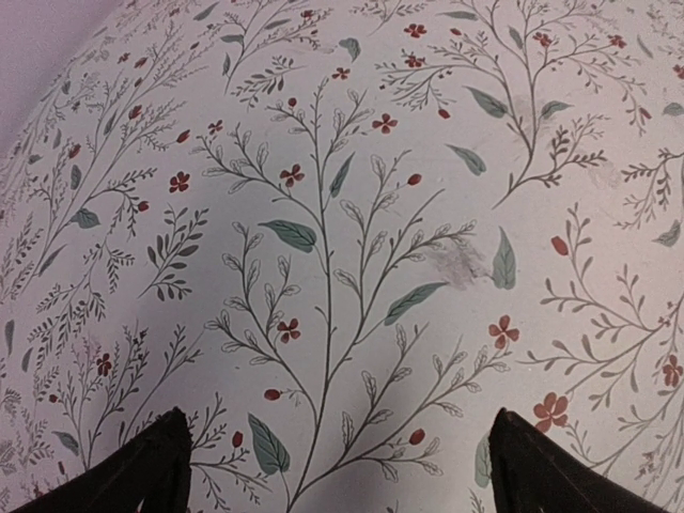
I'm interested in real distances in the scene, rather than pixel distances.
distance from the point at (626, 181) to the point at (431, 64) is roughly 14 centimetres
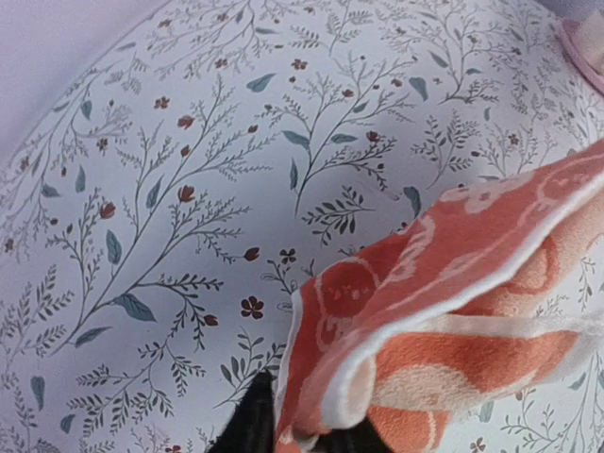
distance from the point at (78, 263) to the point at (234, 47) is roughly 26 centimetres
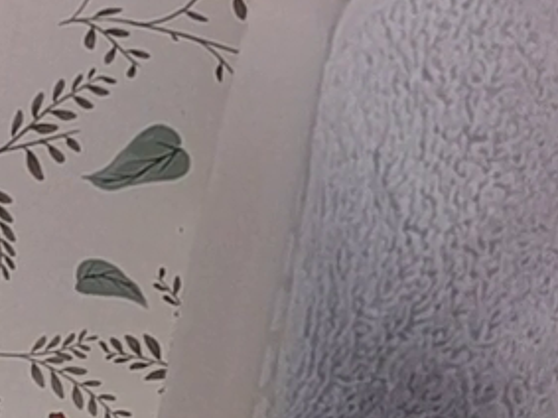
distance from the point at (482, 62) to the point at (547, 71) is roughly 1 centimetre
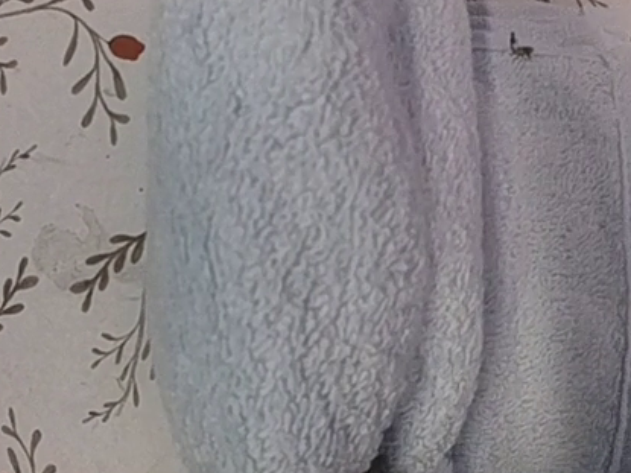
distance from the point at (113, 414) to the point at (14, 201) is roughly 7 centimetres
